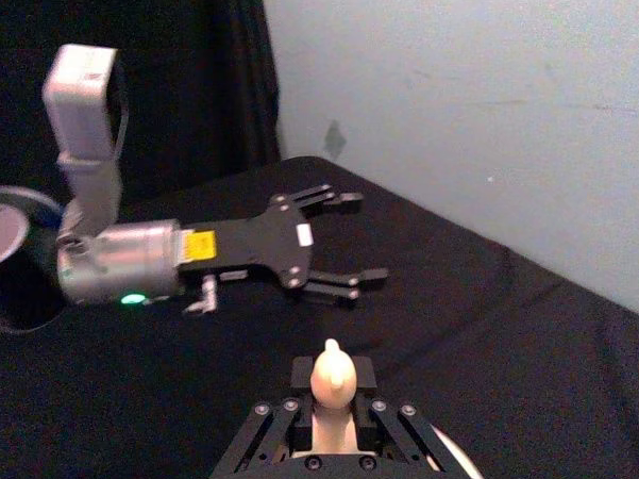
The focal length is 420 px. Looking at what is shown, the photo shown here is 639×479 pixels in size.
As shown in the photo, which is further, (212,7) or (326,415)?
(212,7)

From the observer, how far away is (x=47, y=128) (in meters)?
0.742

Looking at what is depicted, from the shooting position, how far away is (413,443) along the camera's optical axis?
0.384 ft

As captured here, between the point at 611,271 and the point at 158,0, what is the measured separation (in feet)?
2.706

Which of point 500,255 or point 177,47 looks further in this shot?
point 177,47

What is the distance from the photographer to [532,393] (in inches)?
13.23

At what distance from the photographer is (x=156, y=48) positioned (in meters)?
0.786

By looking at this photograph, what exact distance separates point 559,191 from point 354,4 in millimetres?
383

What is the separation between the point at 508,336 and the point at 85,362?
403 mm

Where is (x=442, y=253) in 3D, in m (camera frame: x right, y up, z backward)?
(0.148, -0.017, -0.507)

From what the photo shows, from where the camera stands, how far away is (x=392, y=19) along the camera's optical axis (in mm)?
543

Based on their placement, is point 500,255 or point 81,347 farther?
point 500,255

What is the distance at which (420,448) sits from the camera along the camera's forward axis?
0.397 ft

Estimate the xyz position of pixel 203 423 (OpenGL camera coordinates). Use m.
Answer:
(-0.094, -0.149, -0.338)

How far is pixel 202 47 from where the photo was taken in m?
0.829

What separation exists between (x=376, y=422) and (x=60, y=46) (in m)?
0.836

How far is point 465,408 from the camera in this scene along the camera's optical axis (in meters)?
0.330

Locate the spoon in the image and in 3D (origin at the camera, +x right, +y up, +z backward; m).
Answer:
[333, 378], at (0.004, -0.045, -0.135)
